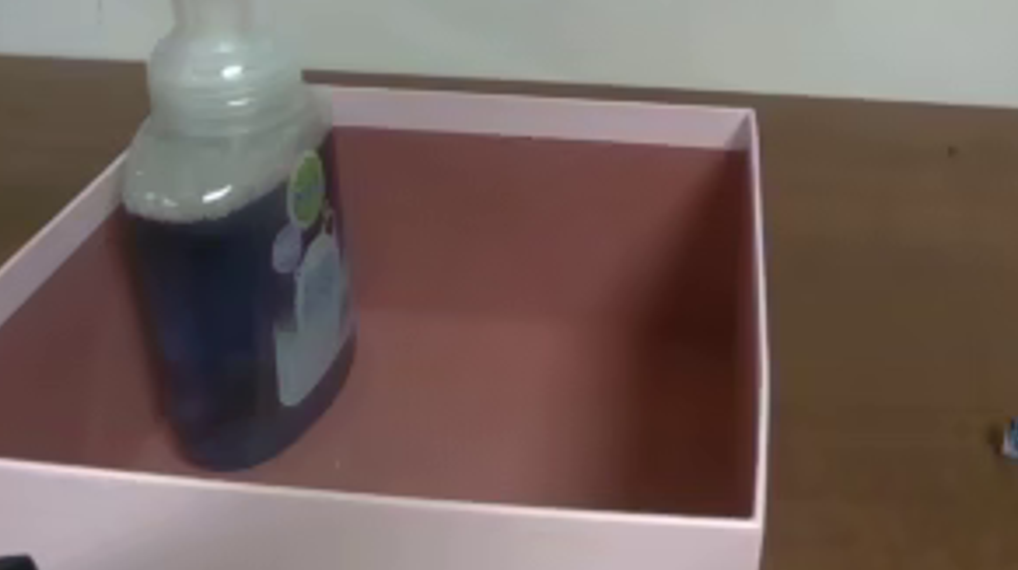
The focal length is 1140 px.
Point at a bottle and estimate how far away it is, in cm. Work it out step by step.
Location: (229, 169)
Endpoints: (124, 191), (332, 162)
Apparent span = sqrt((332 - 124)^2 + (191 - 162)^2) = 210 px
Actual span ≈ 6.1 cm
Distance from the camera = focal length * actual span / apparent span = 1140 * 6.1 / 210 = 33.1 cm
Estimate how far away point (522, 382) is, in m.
0.40
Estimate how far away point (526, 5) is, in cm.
62.1
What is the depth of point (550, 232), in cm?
40.9
